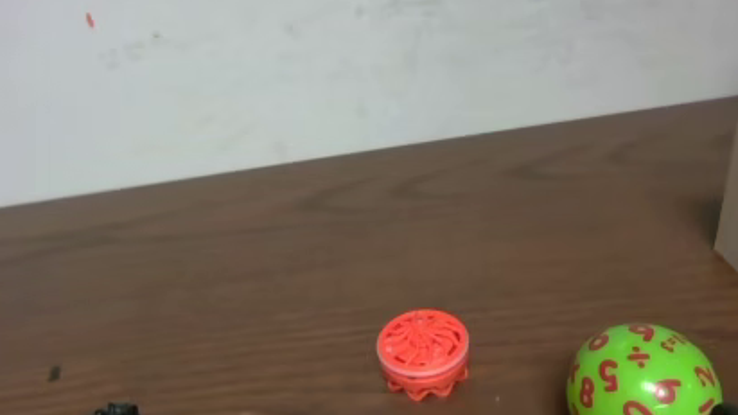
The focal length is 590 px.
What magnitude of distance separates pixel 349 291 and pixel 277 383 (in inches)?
3.55

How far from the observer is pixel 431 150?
1.954 ft

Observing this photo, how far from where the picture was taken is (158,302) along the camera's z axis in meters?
0.433

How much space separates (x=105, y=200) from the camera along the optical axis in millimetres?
603

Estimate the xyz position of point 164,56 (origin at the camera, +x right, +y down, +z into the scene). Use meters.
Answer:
(-0.188, -0.139, 0.558)

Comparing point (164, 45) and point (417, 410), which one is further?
point (164, 45)

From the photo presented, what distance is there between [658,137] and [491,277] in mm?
273

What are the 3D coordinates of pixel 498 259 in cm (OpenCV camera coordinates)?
(9.4, 3.8, 41.6)

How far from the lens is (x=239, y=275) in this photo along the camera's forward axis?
448 mm

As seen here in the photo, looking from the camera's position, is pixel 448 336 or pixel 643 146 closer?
pixel 448 336

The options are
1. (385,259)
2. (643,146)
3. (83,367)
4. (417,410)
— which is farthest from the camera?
(643,146)

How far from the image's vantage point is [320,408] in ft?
1.051

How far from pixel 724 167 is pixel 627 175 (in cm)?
8.2

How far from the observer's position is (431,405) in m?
0.310

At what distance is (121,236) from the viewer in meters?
0.530

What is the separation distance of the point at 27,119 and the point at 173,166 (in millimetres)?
136

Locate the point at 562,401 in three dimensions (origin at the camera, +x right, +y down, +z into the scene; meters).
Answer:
(0.103, 0.102, 0.297)

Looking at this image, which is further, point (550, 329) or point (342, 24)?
point (342, 24)

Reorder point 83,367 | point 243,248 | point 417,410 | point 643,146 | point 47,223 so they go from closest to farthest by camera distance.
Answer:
1. point 417,410
2. point 83,367
3. point 243,248
4. point 643,146
5. point 47,223

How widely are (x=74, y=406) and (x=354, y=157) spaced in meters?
0.343

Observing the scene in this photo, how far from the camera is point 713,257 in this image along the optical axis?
0.380 m

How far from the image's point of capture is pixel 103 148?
1.956 feet

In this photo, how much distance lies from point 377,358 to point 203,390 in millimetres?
104
